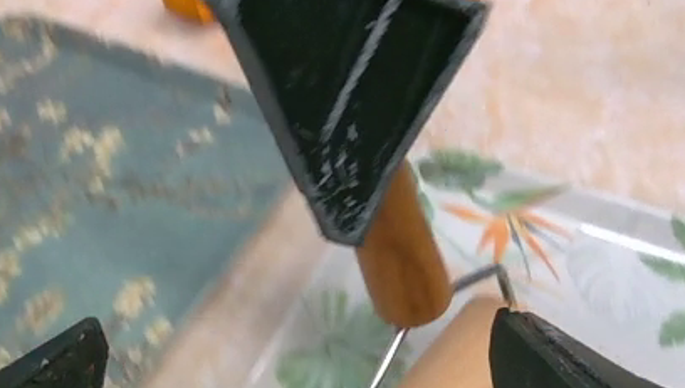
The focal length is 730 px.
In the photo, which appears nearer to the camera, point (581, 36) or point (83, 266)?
point (83, 266)

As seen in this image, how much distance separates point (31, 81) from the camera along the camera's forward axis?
539mm

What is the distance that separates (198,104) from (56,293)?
6.51 inches

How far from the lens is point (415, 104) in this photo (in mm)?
204

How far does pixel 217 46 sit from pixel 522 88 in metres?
0.22

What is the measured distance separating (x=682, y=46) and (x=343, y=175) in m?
0.39

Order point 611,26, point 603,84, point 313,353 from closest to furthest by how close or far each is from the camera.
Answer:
point 313,353 < point 603,84 < point 611,26

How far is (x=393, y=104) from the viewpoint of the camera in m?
0.20

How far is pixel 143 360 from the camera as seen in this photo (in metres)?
0.39

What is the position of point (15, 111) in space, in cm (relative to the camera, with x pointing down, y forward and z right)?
(-6.0, 52.0, -23.8)

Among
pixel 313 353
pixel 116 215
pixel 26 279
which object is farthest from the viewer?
pixel 116 215

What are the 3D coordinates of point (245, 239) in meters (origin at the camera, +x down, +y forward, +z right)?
(0.028, 0.432, -0.058)

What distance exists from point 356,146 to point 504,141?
0.28 metres

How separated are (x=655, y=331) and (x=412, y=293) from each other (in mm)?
186

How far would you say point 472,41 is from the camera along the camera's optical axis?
0.632ft

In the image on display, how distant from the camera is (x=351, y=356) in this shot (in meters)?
0.38

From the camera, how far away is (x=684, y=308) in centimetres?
37.9

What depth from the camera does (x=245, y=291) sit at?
413mm

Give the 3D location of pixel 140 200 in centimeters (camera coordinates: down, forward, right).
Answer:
(0.5, 45.6, -12.9)

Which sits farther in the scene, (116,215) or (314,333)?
(116,215)

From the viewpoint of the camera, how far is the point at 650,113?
471 mm

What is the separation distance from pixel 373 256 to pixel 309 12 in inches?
3.45
